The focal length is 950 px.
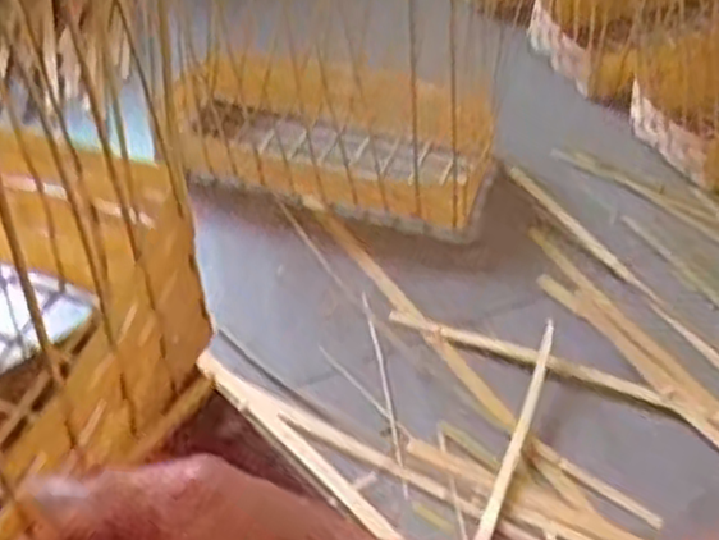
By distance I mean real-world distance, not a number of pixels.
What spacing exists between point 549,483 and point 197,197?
548 millimetres

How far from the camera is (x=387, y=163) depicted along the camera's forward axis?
1325mm

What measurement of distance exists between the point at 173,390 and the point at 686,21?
1.11 metres

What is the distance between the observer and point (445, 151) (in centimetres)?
128.0

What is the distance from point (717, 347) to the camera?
103.9 centimetres

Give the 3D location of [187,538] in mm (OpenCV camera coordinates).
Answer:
(-55, 85, 302)

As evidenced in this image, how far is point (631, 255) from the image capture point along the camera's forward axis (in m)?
1.15

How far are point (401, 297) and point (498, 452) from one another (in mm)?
234

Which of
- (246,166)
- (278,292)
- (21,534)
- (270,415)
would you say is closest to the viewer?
(21,534)

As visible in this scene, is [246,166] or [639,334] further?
[246,166]

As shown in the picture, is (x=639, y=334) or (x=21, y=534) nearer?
(x=21, y=534)

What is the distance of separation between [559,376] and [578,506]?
0.16 meters

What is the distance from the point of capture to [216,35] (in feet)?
4.44

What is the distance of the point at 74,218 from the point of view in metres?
0.55

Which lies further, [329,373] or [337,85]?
[337,85]

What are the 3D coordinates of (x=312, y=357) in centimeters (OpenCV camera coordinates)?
(-5.1, 9.6, 103.9)

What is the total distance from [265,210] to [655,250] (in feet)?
1.58

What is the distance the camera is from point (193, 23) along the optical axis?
1.36m

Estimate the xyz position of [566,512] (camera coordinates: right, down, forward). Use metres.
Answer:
(0.191, 0.224, 0.887)

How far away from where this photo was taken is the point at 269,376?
100.7 centimetres

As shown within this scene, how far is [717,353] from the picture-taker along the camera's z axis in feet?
3.39

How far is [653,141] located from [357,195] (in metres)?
0.41

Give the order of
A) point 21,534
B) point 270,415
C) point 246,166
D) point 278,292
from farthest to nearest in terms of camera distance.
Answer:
1. point 246,166
2. point 278,292
3. point 270,415
4. point 21,534
